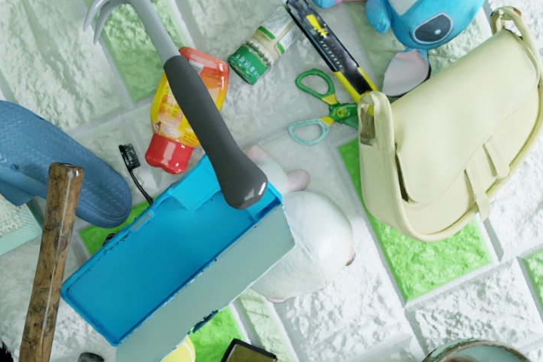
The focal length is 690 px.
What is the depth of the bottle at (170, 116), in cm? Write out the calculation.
Endpoints: (207, 54), (161, 169)
Actual size: about 13.6 cm
Size in the image = sqrt((207 - 161)^2 + (169 - 54)^2) = 124 px
Distance = focal length * actual size / size in the image = 690 * 13.6 / 124 = 75.7 cm
